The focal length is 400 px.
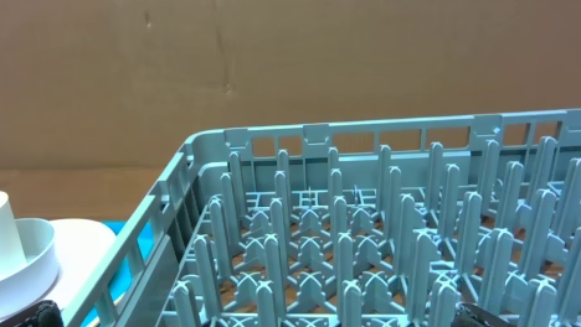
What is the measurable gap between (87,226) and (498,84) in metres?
0.55

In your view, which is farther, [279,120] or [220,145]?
[279,120]

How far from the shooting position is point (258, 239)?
39.6 cm

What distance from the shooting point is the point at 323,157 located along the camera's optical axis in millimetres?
481

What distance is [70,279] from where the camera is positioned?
36.9cm

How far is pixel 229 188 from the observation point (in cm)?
40.6

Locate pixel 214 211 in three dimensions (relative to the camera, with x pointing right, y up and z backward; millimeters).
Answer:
(-68, -43, -353)

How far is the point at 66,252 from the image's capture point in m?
0.41

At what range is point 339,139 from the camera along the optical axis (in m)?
0.55

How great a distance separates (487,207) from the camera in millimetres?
442

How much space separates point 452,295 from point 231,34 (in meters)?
0.45

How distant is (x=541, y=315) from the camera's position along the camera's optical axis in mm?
241

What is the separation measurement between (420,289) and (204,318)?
165 millimetres

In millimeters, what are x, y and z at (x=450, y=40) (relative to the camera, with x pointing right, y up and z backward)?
(203, 158, -541)

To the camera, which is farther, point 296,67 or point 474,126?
point 296,67

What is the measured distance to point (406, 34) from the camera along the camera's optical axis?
542mm

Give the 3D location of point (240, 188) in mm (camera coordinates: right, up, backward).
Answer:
(-58, -29, -456)

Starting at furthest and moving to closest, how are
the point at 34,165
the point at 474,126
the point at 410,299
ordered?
the point at 34,165 → the point at 474,126 → the point at 410,299

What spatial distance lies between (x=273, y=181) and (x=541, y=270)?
0.897ft

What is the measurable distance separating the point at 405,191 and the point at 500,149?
10.9cm

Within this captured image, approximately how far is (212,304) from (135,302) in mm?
59

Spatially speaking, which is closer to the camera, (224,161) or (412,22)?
(224,161)

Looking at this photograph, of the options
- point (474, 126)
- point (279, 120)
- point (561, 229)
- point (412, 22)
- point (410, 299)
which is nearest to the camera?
point (410, 299)
